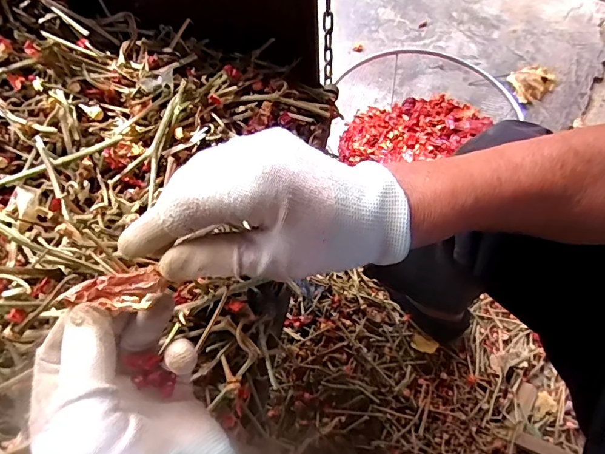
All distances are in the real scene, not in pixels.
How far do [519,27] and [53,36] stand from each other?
106.2 cm

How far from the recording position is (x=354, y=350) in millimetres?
670

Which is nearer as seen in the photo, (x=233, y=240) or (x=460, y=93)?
(x=233, y=240)

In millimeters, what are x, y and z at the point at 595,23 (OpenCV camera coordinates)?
(714, -495, 1031)

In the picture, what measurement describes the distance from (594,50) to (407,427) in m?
0.978

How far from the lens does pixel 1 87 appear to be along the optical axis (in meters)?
0.371

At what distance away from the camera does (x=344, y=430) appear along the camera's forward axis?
2.037 ft

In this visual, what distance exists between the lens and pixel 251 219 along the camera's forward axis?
0.208 metres

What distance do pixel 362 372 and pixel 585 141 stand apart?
0.485m

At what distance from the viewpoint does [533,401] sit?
2.428ft

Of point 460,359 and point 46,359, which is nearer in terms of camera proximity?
point 46,359

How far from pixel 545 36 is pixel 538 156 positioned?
962 mm

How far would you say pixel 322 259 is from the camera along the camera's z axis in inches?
8.90

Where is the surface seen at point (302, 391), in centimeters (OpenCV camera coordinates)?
(0.0, 24.7, 63.4)

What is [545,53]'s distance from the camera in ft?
3.334

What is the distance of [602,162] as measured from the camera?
0.273 metres

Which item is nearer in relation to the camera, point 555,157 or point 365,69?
point 555,157

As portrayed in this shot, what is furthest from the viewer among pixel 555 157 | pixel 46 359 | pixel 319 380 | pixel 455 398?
pixel 455 398

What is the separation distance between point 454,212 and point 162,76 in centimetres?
28.9

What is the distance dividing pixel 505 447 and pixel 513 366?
0.134 metres

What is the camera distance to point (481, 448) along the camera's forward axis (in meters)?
0.676

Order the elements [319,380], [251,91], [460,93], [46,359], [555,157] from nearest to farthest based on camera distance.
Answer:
[46,359]
[555,157]
[251,91]
[319,380]
[460,93]

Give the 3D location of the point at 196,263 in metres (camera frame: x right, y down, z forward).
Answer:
(-0.053, 0.018, 0.212)
